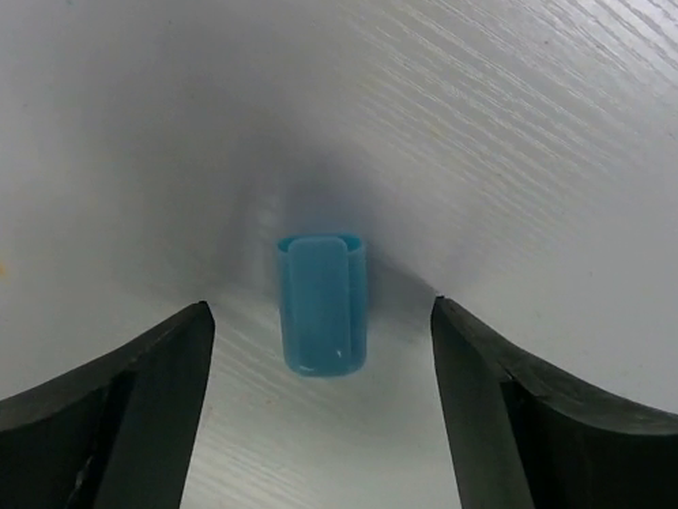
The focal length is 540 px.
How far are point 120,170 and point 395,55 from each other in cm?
7.5

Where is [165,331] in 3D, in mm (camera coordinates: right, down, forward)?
(-38, 17, 118)

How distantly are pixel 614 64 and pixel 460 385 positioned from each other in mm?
82

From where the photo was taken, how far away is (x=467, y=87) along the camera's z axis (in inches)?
5.00

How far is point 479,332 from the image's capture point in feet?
0.377

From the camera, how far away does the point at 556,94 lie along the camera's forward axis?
0.417 ft

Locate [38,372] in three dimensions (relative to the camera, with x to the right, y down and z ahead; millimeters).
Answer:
(-93, 36, 167)

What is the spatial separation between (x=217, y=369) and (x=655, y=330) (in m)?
0.129

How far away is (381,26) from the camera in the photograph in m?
0.122

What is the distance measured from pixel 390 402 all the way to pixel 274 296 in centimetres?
5.0

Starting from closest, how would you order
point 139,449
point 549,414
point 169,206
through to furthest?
1. point 549,414
2. point 139,449
3. point 169,206

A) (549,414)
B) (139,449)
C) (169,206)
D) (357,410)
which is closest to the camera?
(549,414)

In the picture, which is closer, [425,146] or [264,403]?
[425,146]

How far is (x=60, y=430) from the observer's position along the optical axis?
7.0 cm

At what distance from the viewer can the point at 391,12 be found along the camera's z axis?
12.1cm

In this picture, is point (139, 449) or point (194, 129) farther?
point (194, 129)

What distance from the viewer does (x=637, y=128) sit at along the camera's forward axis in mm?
130

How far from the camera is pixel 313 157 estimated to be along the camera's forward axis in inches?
5.33

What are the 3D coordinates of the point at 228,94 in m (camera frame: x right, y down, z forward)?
(-0.027, -0.039, 0.129)

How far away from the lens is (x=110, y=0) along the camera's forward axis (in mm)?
121

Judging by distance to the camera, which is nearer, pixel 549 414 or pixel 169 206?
pixel 549 414

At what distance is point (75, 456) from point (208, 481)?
0.398 ft
